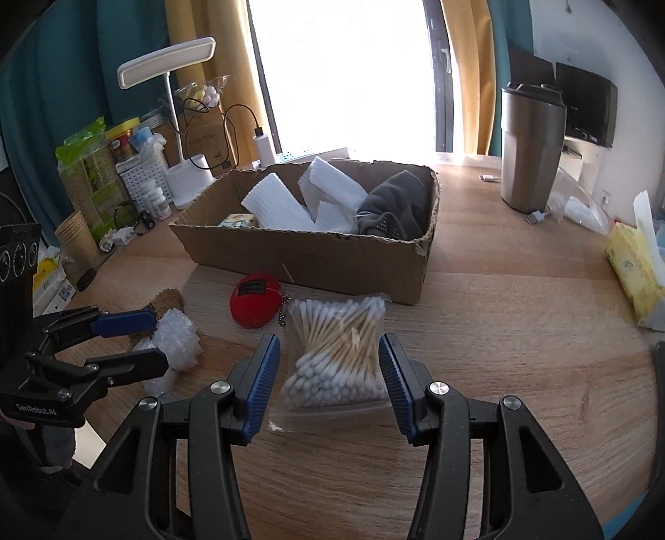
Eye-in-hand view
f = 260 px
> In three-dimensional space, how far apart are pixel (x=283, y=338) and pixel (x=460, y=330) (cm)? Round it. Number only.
14
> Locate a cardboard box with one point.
(x=316, y=260)
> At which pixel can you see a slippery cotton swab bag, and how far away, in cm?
(x=335, y=353), 15 centimeters
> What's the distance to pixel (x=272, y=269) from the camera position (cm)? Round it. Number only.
23
